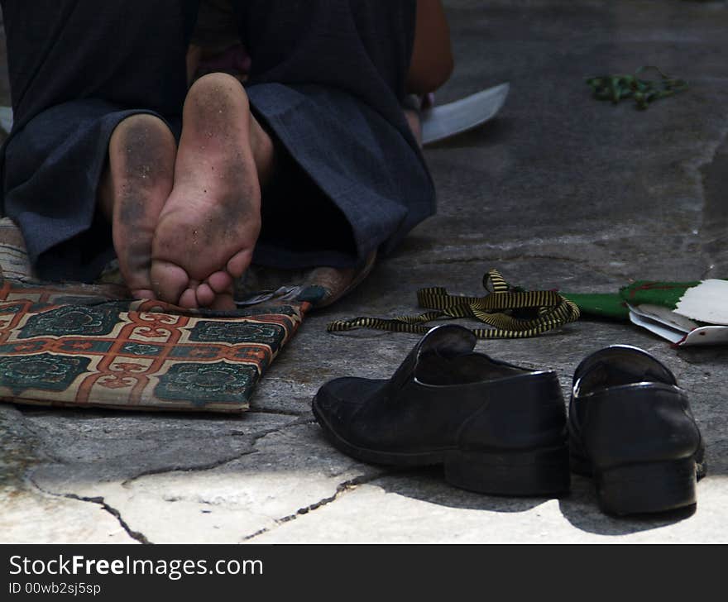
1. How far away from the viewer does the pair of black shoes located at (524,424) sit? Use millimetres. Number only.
1601
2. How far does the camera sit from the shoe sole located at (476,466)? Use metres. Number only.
1.627
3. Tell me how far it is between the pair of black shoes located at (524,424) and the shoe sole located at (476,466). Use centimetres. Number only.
6.8
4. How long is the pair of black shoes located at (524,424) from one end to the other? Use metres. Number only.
0.381
